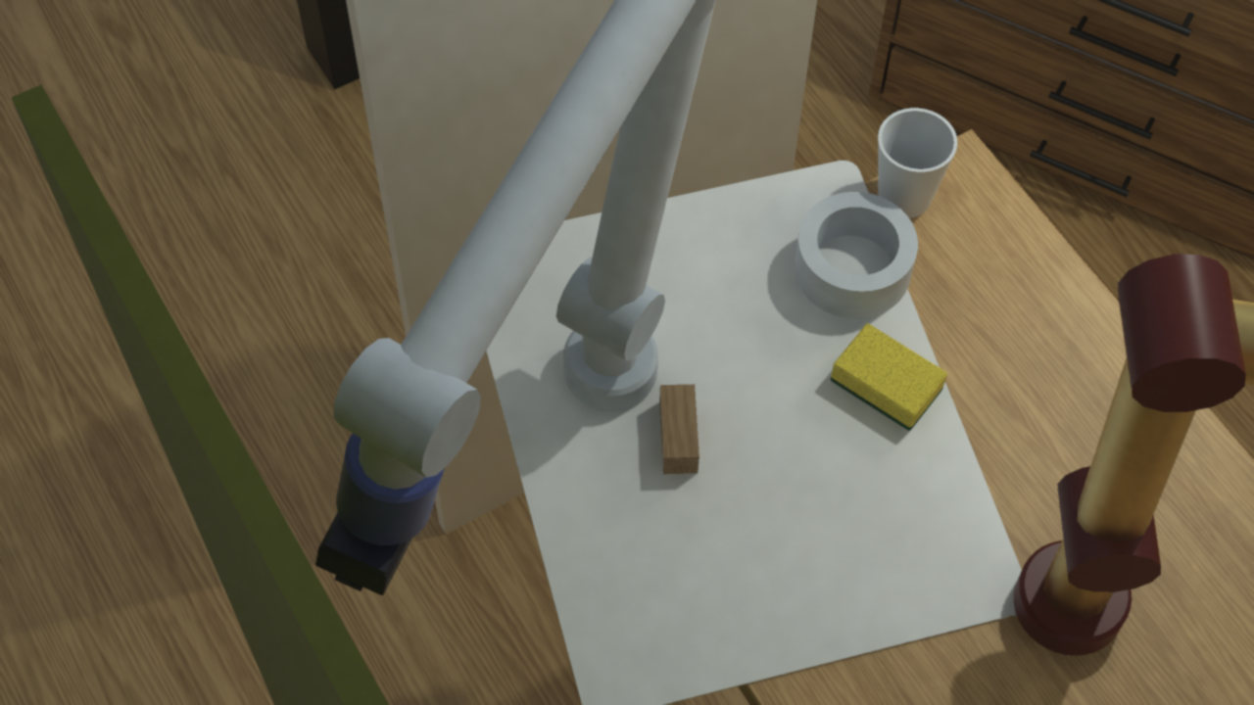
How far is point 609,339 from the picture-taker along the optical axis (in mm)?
1634

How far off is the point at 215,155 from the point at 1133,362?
2020 millimetres

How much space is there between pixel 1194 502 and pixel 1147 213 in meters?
1.323

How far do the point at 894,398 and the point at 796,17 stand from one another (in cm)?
57.3

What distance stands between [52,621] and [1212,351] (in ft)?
6.002

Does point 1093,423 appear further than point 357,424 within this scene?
Yes

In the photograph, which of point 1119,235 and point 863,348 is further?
point 1119,235

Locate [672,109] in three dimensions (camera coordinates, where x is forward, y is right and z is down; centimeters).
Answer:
(147.8, 3.5, -18.8)

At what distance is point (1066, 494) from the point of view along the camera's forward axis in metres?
1.509

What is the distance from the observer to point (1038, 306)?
5.896ft

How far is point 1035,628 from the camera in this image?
1.606 metres

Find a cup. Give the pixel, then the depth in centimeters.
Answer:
[913, 149], 183.8 centimeters

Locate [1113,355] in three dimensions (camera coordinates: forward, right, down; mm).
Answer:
(1771, 449, 3)

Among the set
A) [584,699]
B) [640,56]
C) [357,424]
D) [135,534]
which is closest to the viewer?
[357,424]

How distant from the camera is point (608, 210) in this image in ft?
5.132

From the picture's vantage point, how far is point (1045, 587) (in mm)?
1604

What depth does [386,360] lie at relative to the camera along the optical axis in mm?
1226

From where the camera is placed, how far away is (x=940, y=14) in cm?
280.0
